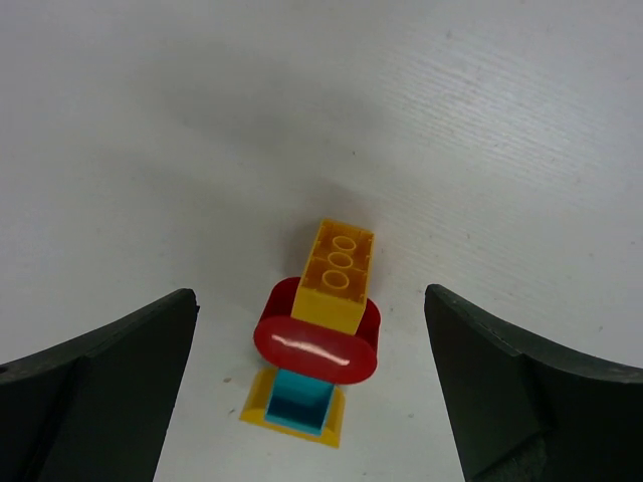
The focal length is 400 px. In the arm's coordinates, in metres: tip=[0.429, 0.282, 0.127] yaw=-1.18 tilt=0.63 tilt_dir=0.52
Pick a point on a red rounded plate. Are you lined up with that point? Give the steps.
Red rounded plate: pixel (306, 348)
Where the gripper would land if lowered vertically: (323, 256)
Offset right in the picture ≈ -0.008 m
Offset up in the picture ≈ -0.043 m
Picture right, in the arm's axes = (cos(yaw), sin(yaw)) = (cos(-1.18), sin(-1.18)) = (0.381, -0.925)
Picture up, in the arm's axes = (-sin(yaw), cos(yaw)) = (0.925, 0.381)
Move = offset right × picture right + offset up × picture up = -0.008 × (0.381, -0.925) + (-0.043) × (0.925, 0.381) = (-0.043, -0.009) m
Target = tip + move = (0.429, 0.282) + (-0.043, -0.009) = (0.386, 0.273) m
Distance to move = √((-0.043)² + (-0.009)²) = 0.044 m
Lined up (within 0.02 m)? 0.044 ≥ 0.02, so no
